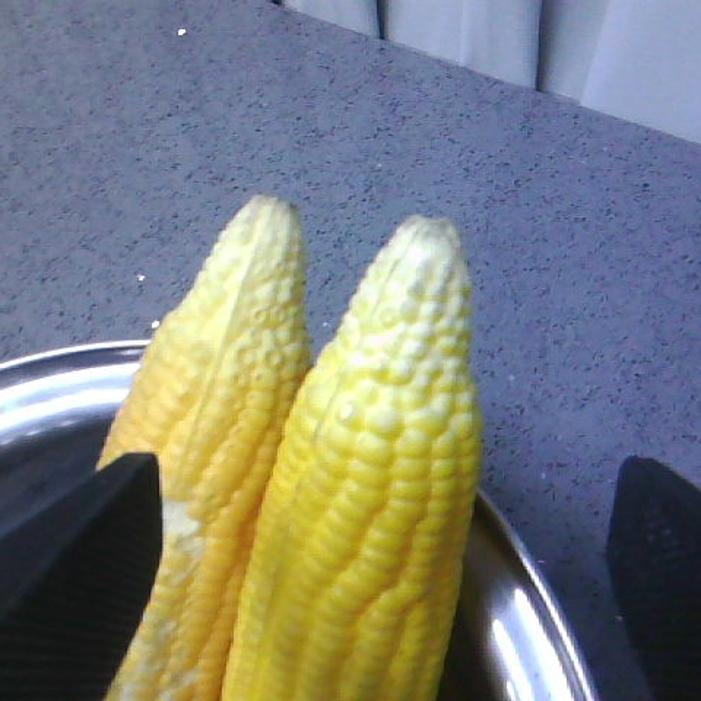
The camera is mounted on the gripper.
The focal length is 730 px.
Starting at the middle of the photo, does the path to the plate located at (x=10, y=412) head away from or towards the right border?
away from
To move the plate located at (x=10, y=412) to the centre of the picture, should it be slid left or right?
right
